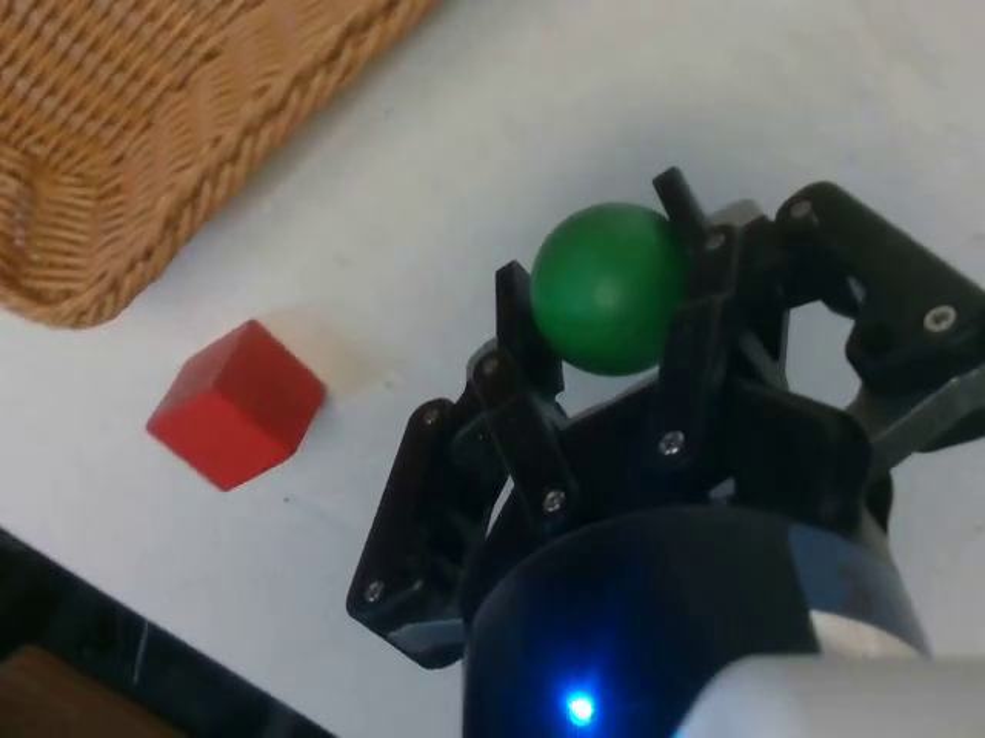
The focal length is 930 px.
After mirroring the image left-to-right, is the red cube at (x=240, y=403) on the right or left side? right
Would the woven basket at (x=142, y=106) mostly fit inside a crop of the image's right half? no
